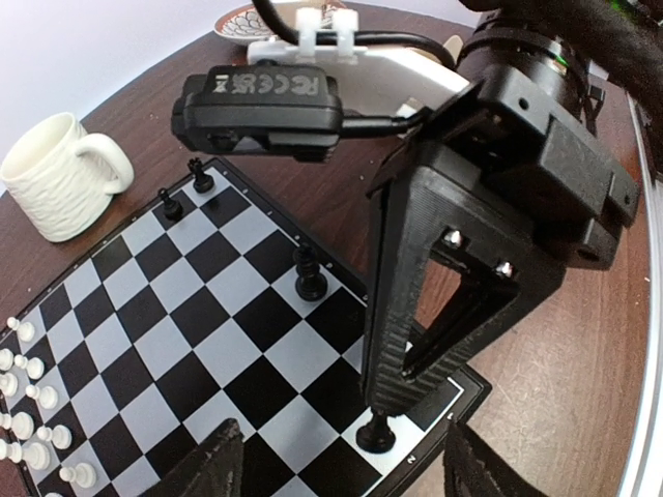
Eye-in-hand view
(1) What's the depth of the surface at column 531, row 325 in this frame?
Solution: The surface at column 531, row 325 sits about 0.211 m away.
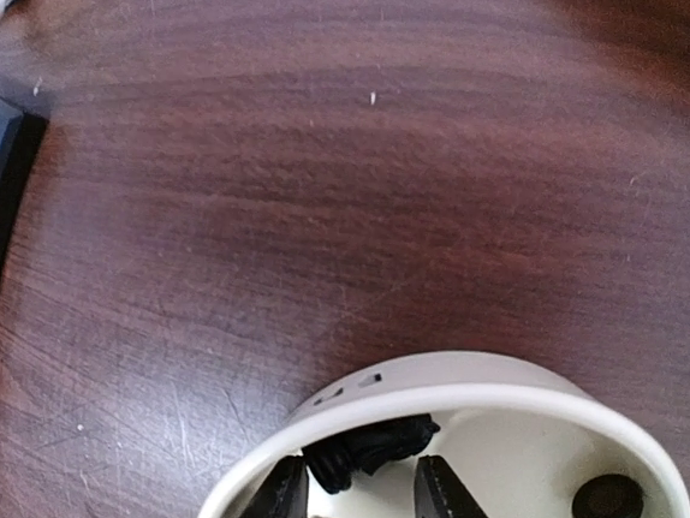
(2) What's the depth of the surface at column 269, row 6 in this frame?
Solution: The surface at column 269, row 6 sits about 0.119 m away.
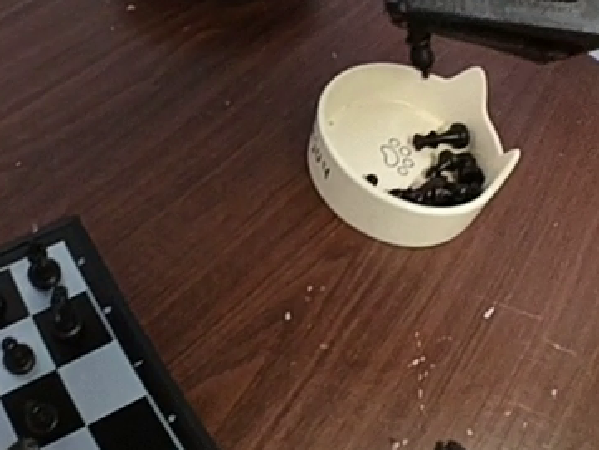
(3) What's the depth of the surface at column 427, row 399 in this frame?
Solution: The surface at column 427, row 399 sits about 0.289 m away.
